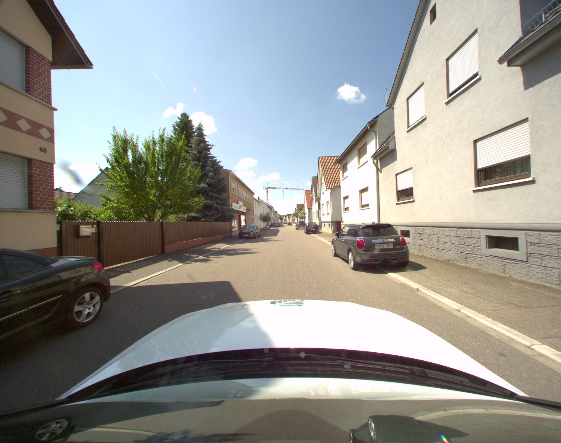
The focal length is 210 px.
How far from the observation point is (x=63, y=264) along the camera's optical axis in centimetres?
309

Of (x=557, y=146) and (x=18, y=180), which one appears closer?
(x=557, y=146)

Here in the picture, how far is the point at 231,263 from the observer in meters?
7.91

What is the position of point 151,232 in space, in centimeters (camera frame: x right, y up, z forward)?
(-632, -56, 999)

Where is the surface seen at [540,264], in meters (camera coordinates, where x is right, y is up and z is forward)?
(5.26, -0.89, 4.31)

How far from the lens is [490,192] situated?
17.5 feet

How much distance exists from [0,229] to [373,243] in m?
8.95

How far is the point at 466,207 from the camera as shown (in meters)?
6.07

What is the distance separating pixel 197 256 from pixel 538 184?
37.4 feet

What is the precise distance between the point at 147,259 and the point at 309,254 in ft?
23.4

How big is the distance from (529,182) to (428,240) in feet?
11.6

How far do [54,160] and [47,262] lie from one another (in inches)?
183

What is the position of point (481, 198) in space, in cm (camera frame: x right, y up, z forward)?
(526, 59, 559)

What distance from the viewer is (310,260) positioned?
8.11 metres

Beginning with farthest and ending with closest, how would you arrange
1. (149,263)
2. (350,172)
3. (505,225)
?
(350,172) > (149,263) > (505,225)

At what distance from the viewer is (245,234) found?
20.8m

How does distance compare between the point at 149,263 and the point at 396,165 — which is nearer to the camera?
the point at 149,263

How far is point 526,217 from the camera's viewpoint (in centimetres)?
458

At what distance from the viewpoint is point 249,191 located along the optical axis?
39.2 metres

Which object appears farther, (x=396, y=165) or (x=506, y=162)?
(x=396, y=165)

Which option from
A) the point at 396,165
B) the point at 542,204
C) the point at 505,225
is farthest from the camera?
the point at 396,165

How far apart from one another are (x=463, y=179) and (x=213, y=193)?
17.7 meters

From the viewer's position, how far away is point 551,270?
4172 millimetres
